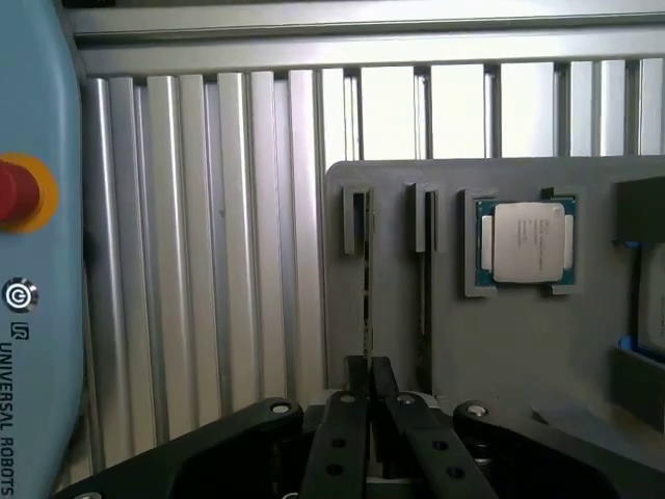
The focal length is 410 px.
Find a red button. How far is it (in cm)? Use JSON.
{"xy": [17, 192], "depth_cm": 17.7}
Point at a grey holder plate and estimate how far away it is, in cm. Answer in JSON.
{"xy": [499, 352], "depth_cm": 23.2}
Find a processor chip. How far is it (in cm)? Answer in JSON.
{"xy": [526, 241], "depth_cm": 21.4}
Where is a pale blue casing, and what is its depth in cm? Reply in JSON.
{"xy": [36, 103], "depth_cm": 19.0}
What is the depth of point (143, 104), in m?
0.23
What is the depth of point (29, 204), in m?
0.18
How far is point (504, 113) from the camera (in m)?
0.23
